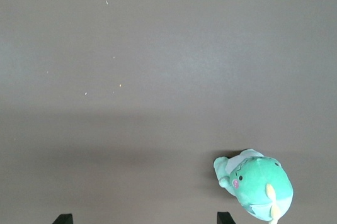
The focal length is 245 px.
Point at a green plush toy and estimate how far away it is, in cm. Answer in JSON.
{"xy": [255, 185], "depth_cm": 40.6}
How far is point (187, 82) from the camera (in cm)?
54.8
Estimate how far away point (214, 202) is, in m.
0.598
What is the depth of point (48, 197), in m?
0.601
